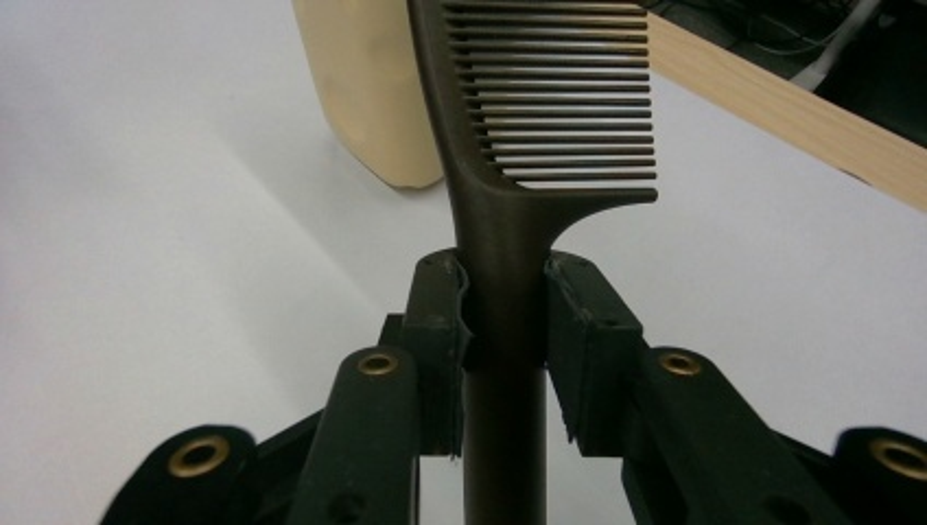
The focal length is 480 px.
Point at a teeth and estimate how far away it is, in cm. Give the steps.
Pixel: (549, 55)
Edge pixels: (464, 94), (648, 94)
Size in the image = 648 - 464 = 184 px
Real size ≈ 3.6 cm
Distance from the camera = focal length · real size / size in the image = 480 · 3.6 / 184 = 9.4 cm
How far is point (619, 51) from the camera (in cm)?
9.3
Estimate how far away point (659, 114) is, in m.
0.293
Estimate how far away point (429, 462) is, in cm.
18.0
